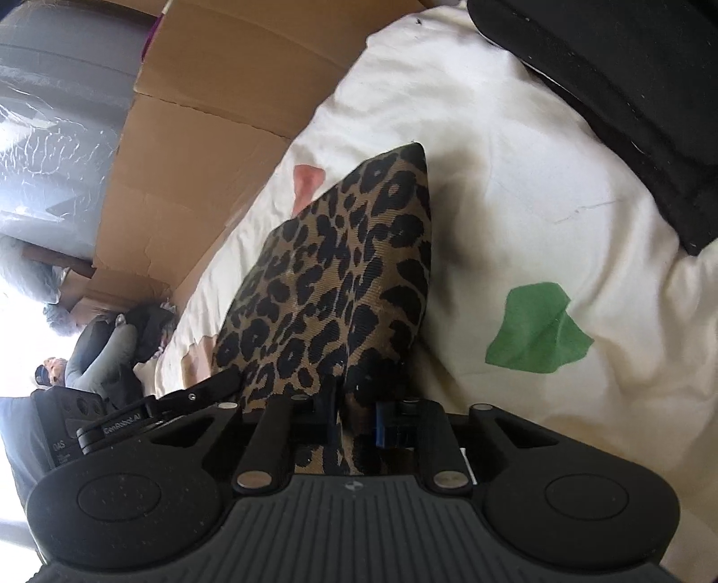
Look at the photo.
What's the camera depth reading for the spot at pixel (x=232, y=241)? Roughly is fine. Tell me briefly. About 41 centimetres from the camera.
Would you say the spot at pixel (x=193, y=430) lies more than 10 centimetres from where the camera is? no
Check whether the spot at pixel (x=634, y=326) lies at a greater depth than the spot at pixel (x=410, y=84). no
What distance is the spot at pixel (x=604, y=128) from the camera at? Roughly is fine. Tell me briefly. I'd say 10 centimetres.
